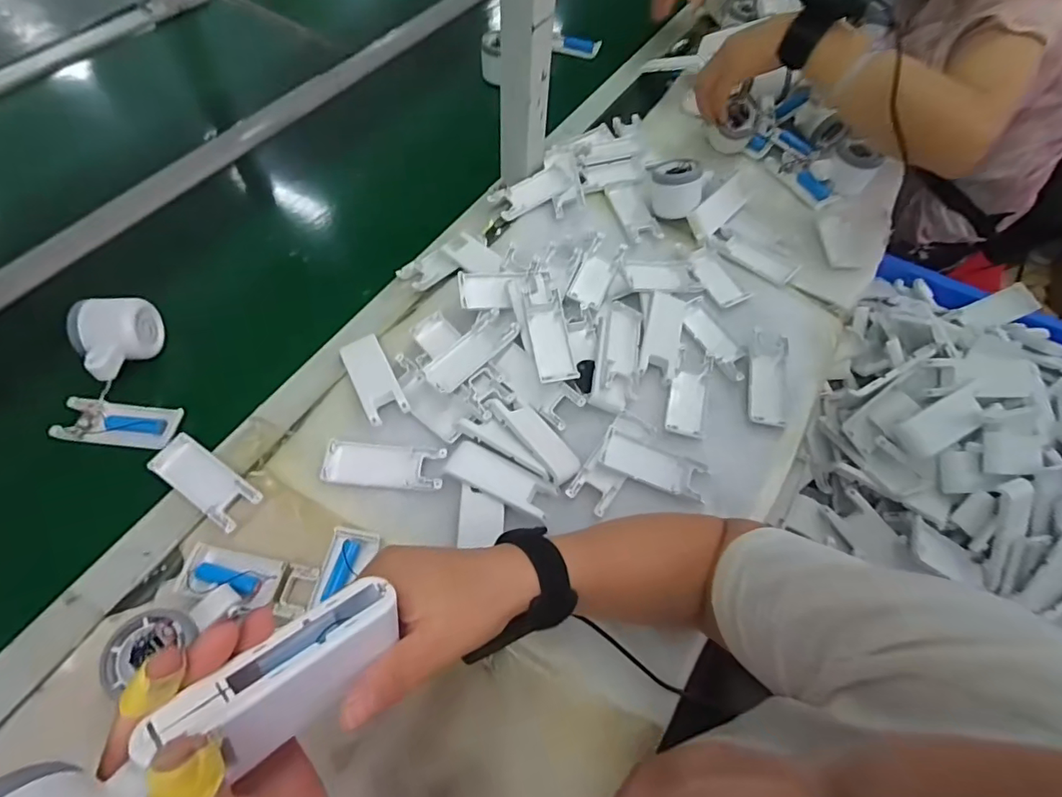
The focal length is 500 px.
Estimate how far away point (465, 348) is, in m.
0.49
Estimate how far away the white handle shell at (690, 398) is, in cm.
52.5
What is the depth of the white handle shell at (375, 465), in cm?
45.3
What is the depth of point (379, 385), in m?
0.49
